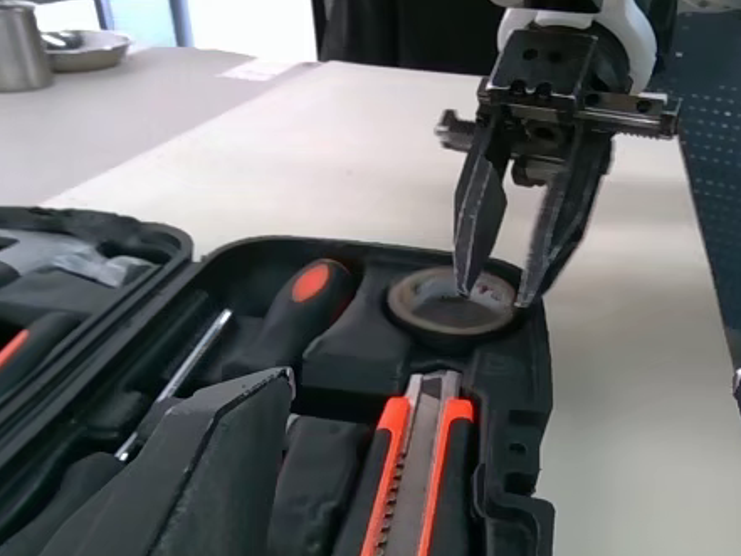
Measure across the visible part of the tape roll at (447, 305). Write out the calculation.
Real size ~ 4.9 cm
Edge pixels: (386, 298), (515, 314)
Apparent size = sqrt((515 - 386)**2 + (314 - 298)**2) = 130 px
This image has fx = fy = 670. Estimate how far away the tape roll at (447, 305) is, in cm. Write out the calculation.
Depth = focal length * real size / apparent size = 670 * 4.9 / 130 = 25.3 cm
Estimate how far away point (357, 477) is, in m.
0.187
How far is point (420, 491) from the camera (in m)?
0.182
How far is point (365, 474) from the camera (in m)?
0.187
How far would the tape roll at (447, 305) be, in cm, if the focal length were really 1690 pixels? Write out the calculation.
Depth = focal length * real size / apparent size = 1690 * 4.9 / 130 = 63.7 cm
